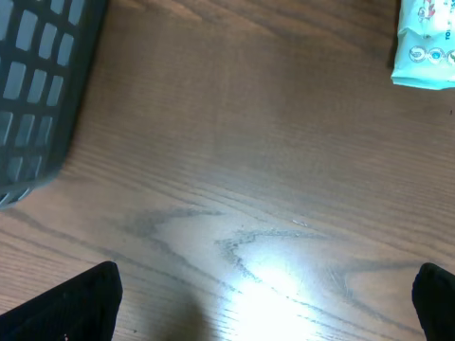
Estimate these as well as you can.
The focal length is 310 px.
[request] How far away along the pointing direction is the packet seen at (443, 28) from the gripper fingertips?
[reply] 21.3 centimeters in the pointing direction.
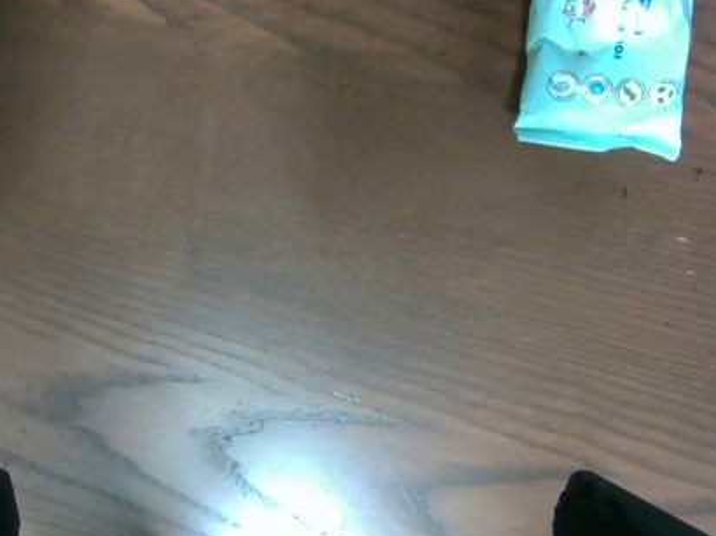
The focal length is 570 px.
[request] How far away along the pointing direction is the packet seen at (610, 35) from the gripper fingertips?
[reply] 21.4 centimeters in the pointing direction.
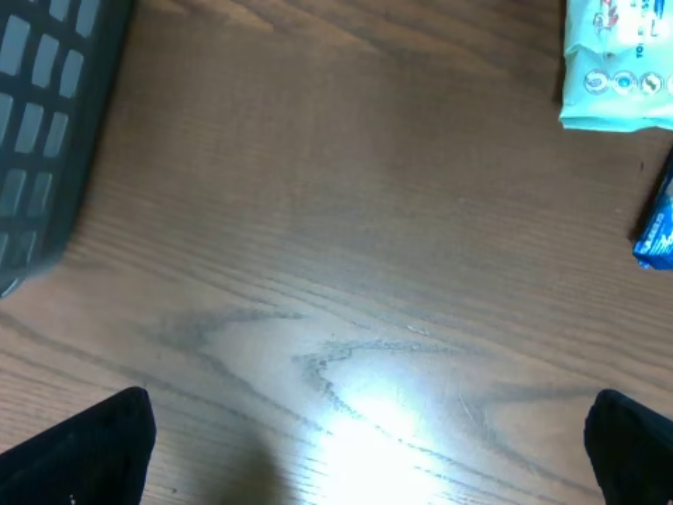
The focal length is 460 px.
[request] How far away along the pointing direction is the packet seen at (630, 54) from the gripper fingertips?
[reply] 21.2 centimeters in the pointing direction.
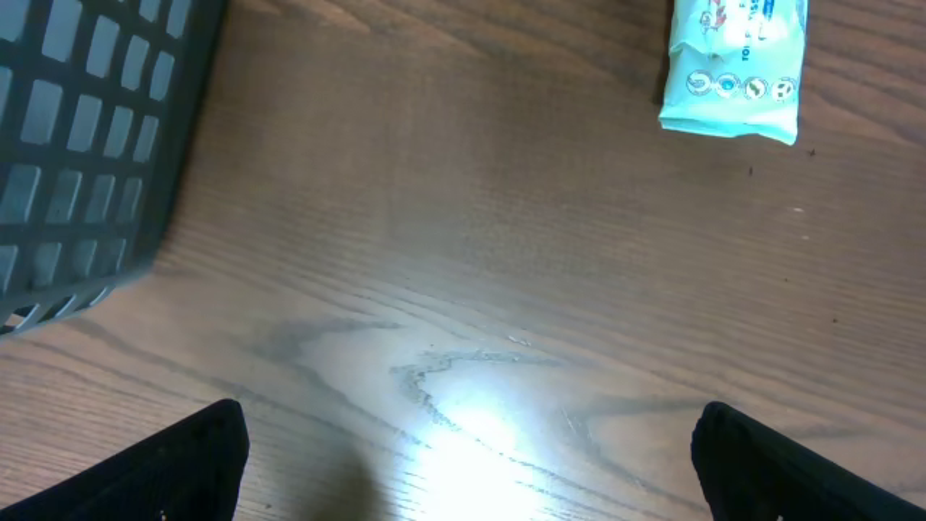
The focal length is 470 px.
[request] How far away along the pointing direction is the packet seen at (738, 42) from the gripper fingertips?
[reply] 21.3 centimeters in the pointing direction.
